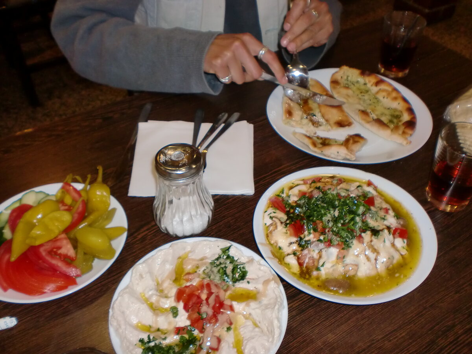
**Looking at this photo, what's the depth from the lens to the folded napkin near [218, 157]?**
80.0 centimeters.

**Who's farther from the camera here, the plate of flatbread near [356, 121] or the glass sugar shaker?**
The plate of flatbread.

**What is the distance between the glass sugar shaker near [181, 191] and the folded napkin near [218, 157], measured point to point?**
14.2 centimeters.

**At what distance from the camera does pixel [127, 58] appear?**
88.8 centimeters.

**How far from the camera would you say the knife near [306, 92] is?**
87.5 centimeters.

